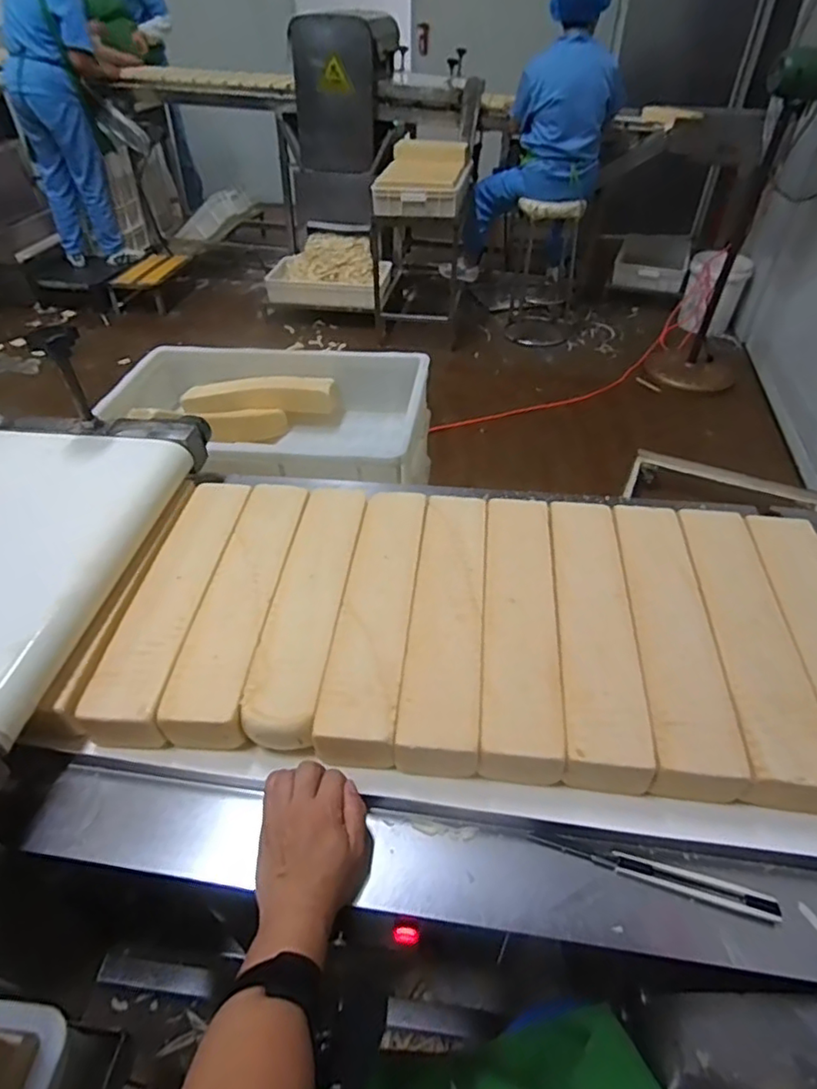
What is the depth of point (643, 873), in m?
0.494
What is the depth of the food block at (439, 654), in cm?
66.7
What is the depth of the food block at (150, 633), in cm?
69.5
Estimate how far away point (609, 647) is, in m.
0.633
